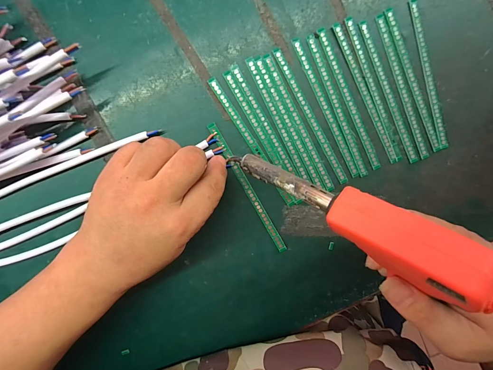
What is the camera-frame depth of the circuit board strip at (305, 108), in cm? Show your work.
Edge pixels: (275, 49), (345, 183)
Physical size parallel to the image plane ~ 13.6 cm
Size in the image = sqrt((345 - 275)**2 + (183 - 49)**2) = 151 px
Focal length ~ 280 px
Depth = focal length * physical size / size in the image = 280 * 13.6 / 151 = 25.2 cm
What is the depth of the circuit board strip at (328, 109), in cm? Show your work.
Edge pixels: (294, 41), (357, 176)
Physical size parallel to the image plane ~ 13.5 cm
Size in the image = sqrt((357 - 294)**2 + (176 - 41)**2) = 149 px
Depth = focal length * physical size / size in the image = 280 * 13.5 / 149 = 25.4 cm
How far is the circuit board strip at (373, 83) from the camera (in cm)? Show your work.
Edge pixels: (348, 18), (399, 161)
Physical size parallel to the image plane ~ 13.7 cm
Size in the image = sqrt((399 - 348)**2 + (161 - 18)**2) = 152 px
Depth = focal length * physical size / size in the image = 280 * 13.7 / 152 = 25.2 cm
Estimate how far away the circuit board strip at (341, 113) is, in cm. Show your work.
Edge pixels: (310, 36), (364, 175)
Physical size parallel to the image plane ~ 13.5 cm
Size in the image = sqrt((364 - 310)**2 + (175 - 36)**2) = 149 px
Depth = focal length * physical size / size in the image = 280 * 13.5 / 149 = 25.4 cm
